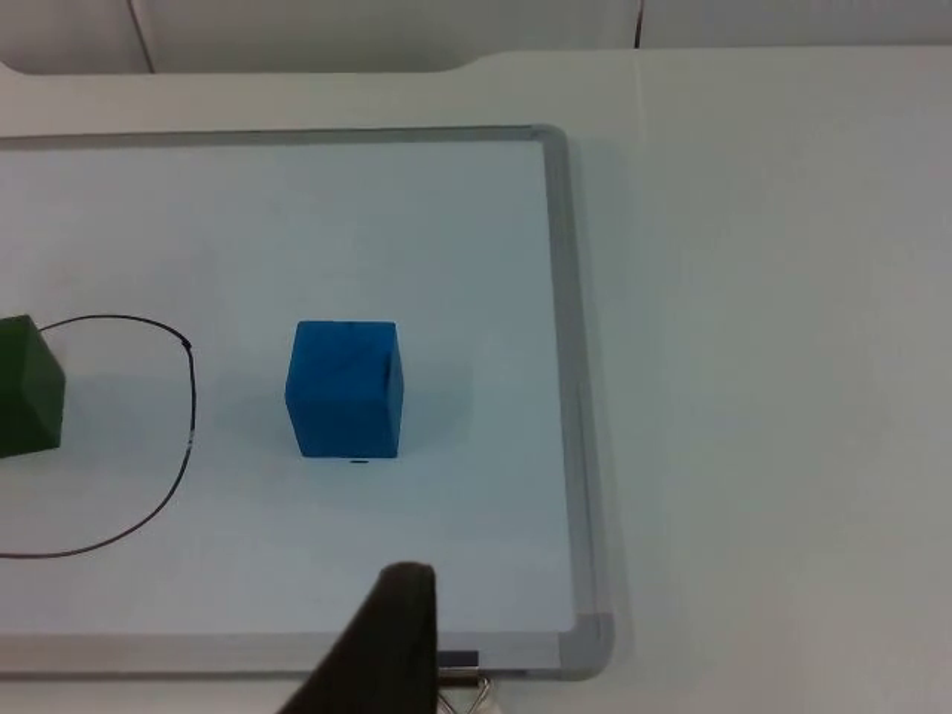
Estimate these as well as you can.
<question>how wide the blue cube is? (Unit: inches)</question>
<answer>roughly 2.3 inches</answer>
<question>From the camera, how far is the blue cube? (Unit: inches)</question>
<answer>That's 16.3 inches.</answer>
